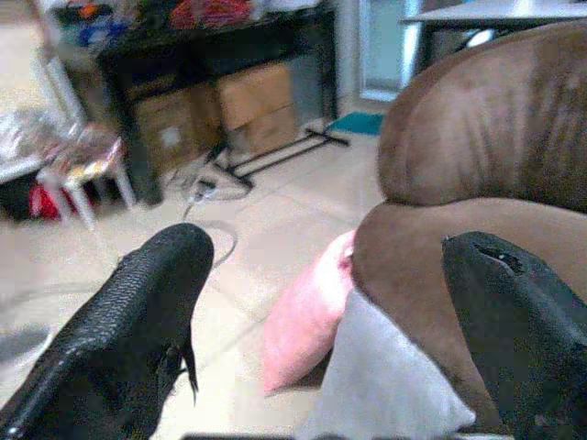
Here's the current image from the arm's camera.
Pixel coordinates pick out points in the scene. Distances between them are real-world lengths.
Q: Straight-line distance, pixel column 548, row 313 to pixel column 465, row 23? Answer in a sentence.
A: The vector from pixel column 548, row 313 to pixel column 465, row 23 has a length of 119.6cm.
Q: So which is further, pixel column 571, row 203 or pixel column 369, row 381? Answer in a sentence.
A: Of pixel column 571, row 203 and pixel column 369, row 381, the more distant from the viewpoint is pixel column 571, row 203.
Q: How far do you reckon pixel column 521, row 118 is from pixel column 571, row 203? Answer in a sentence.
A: Between pixel column 521, row 118 and pixel column 571, row 203, the distance is 21.7cm.
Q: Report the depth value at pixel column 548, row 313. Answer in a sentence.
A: The camera sees pixel column 548, row 313 at a depth of 6.5cm.
